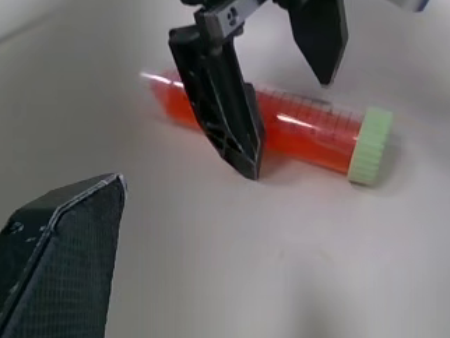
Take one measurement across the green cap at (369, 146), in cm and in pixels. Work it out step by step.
Physical size: about 3.4 cm
Edges: (360, 183), (380, 109)
Size in pixels = sqrt((380 - 360)^2 + (183 - 109)^2) = 77 px
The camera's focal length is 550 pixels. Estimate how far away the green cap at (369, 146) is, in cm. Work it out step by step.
Distance = focal length * physical size / size in pixels = 550 * 3.4 / 77 = 24.3 cm
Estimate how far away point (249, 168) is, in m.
0.232
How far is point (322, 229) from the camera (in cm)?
22.3
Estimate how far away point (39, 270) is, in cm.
6.5
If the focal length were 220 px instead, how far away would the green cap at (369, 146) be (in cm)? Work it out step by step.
Distance = focal length * physical size / size in pixels = 220 * 3.4 / 77 = 9.7 cm
